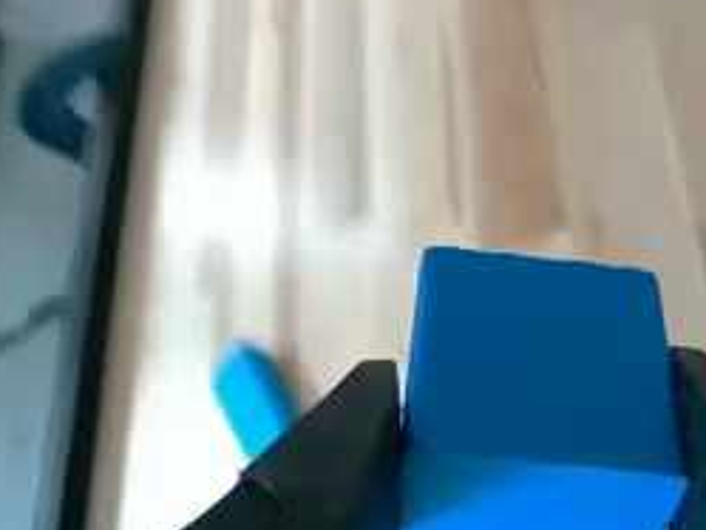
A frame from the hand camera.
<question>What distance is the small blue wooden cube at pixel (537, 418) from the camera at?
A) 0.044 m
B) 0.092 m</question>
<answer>B)</answer>
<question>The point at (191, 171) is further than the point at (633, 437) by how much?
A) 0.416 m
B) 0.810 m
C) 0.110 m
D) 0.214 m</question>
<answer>A)</answer>
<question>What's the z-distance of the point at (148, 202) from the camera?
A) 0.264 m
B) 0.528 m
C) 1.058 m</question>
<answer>B)</answer>
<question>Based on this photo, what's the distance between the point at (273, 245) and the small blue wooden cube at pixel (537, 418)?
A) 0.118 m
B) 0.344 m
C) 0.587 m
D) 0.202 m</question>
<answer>B)</answer>
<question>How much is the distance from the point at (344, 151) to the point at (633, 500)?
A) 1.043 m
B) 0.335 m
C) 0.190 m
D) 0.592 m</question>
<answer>B)</answer>
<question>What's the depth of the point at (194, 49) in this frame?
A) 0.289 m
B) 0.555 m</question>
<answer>B)</answer>
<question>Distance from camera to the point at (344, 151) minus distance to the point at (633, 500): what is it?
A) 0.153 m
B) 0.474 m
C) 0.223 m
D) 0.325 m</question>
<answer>D)</answer>
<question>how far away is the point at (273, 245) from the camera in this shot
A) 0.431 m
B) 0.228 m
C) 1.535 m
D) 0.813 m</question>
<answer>A)</answer>
